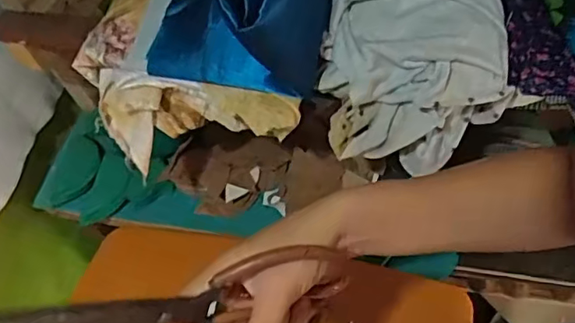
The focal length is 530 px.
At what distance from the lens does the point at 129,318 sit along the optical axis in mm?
301

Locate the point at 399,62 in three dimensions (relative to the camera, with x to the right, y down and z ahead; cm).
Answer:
(10.8, -9.4, 50.8)

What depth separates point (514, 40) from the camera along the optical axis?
53.4 cm

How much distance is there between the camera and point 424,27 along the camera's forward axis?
1.647ft

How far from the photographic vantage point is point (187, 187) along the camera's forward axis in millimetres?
817

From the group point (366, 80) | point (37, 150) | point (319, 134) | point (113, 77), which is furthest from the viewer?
point (37, 150)

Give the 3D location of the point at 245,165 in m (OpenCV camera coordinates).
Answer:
(-0.062, 0.007, 0.818)

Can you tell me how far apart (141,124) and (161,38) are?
0.10 meters

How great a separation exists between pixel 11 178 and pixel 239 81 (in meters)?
0.48

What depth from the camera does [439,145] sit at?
1.835 ft

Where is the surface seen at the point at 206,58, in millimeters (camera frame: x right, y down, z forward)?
(-82, -106, 572)

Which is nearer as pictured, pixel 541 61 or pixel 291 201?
pixel 541 61

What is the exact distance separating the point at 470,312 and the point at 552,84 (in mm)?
263

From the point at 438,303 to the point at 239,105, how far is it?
1.025ft

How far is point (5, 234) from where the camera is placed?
37.21 inches

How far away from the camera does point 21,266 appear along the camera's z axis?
962 mm

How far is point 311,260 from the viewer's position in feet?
1.02

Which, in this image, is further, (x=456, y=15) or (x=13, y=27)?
(x=13, y=27)

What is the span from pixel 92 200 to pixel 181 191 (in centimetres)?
14.7

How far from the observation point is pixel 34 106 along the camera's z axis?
0.91 metres

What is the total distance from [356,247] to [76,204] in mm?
649

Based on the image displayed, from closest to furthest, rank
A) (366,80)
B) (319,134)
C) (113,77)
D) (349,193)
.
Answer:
(349,193)
(366,80)
(113,77)
(319,134)

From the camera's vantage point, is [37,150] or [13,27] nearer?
[13,27]
